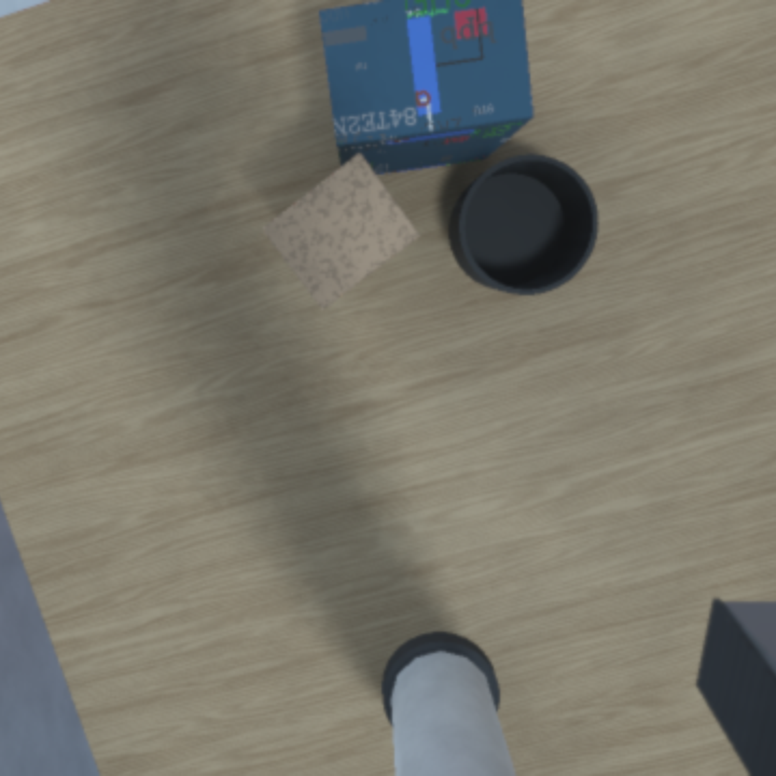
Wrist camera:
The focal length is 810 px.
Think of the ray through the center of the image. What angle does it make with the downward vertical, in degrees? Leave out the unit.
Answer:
9
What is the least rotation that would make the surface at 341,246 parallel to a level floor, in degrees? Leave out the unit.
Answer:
0
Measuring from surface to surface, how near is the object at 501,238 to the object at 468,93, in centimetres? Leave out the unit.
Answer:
0.9
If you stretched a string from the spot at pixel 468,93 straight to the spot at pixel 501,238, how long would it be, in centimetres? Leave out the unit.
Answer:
18.4
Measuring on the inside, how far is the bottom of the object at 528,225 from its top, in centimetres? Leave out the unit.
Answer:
6.9
